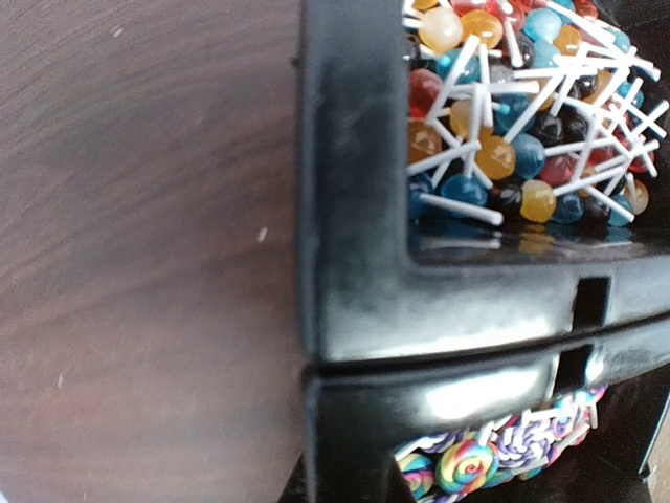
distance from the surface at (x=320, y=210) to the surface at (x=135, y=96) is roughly 4.8 inches
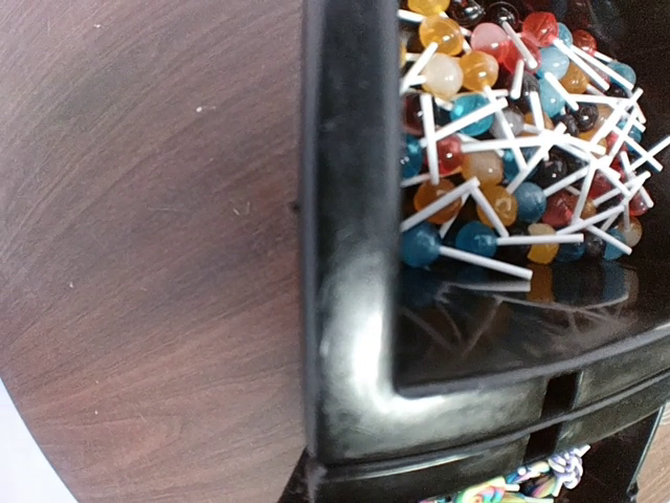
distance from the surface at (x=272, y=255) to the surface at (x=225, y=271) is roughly 1.0 inches
